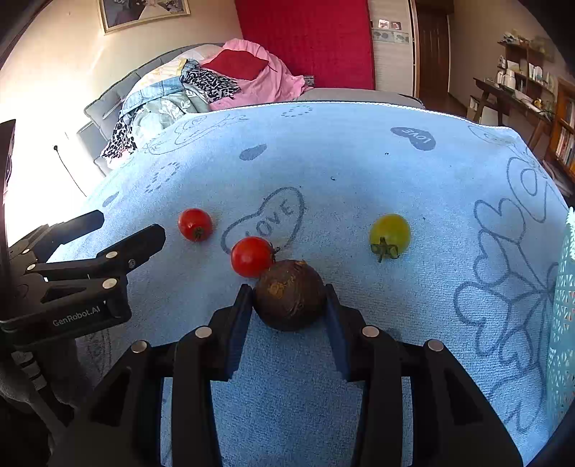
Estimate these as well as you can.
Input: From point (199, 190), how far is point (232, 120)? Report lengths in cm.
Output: 20.9 centimetres
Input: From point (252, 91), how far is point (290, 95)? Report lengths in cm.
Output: 54.3 centimetres
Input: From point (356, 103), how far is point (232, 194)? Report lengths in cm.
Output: 31.8 centimetres
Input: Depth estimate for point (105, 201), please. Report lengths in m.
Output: 0.261 metres
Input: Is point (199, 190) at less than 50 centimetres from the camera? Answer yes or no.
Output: Yes
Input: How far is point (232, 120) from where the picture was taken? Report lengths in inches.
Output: 14.0 inches
